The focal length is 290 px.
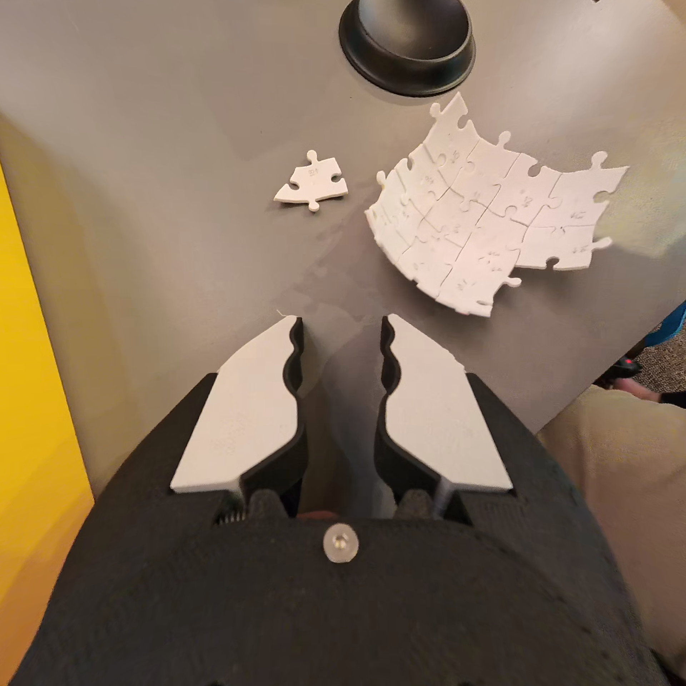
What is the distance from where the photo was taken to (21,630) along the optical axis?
0.275ft

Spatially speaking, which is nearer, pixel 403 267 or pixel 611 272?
pixel 403 267

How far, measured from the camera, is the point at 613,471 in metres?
0.20

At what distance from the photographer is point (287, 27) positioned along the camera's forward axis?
0.603 ft

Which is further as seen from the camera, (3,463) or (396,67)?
(396,67)

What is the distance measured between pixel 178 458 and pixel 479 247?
0.536 feet

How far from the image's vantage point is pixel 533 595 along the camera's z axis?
0.141 feet

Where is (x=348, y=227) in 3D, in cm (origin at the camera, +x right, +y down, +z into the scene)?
(0.3, -6.4, 15.9)

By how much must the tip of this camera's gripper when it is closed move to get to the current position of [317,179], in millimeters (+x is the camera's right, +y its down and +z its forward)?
(-14, -81, 18)

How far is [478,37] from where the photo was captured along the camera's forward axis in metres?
0.20

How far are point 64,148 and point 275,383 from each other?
18.3 cm

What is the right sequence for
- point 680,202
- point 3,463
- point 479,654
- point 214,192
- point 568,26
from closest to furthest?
point 479,654 < point 3,463 < point 214,192 < point 680,202 < point 568,26

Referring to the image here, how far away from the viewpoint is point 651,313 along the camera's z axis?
166mm

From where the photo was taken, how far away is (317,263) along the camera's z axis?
153 mm

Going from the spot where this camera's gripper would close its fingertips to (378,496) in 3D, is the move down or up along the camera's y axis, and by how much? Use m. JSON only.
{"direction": "down", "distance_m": 0.081}

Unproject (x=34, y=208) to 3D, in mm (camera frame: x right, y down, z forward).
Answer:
(-154, -67, 144)

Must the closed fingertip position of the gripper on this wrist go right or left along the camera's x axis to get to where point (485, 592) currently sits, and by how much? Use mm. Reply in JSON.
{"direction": "right", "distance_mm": 21}

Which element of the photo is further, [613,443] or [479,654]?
[613,443]

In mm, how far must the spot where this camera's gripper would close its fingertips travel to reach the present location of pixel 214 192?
100

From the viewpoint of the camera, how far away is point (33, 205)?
14.4 cm

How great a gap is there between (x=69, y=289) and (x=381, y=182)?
15.8 cm

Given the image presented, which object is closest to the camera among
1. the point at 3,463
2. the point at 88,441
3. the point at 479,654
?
the point at 479,654

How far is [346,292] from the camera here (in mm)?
151

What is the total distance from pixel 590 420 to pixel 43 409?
321 mm

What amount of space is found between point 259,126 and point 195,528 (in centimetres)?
19.7

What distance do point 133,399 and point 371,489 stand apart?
11.6 centimetres

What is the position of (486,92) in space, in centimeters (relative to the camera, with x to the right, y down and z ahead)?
(9.4, -16.4, 18.9)
